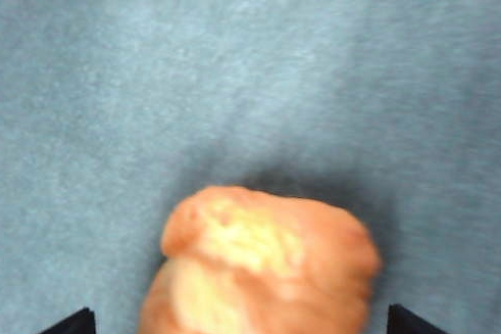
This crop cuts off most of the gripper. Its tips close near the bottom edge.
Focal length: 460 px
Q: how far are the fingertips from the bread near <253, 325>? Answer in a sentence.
The gap from the gripper tips to the bread near <253, 325> is around 2.0 cm.

